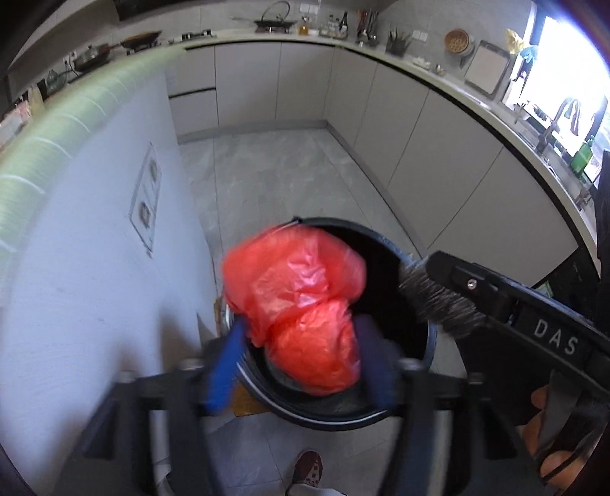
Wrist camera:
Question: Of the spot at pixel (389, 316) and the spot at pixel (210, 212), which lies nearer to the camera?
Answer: Of the spot at pixel (389, 316) and the spot at pixel (210, 212), the camera is closer to the spot at pixel (389, 316).

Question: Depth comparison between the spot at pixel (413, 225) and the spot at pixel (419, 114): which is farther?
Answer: Of the spot at pixel (413, 225) and the spot at pixel (419, 114), the camera is farther from the spot at pixel (413, 225).

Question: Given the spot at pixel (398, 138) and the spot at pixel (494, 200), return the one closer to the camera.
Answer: Comparing how far the spot at pixel (398, 138) and the spot at pixel (494, 200) are from the camera, the nearer is the spot at pixel (494, 200).

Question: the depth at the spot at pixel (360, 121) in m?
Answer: The camera sees the spot at pixel (360, 121) at a depth of 1.290m.

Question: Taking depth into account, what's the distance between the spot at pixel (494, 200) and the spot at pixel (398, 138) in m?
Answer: The straight-line distance between the spot at pixel (494, 200) and the spot at pixel (398, 138) is 0.625m.

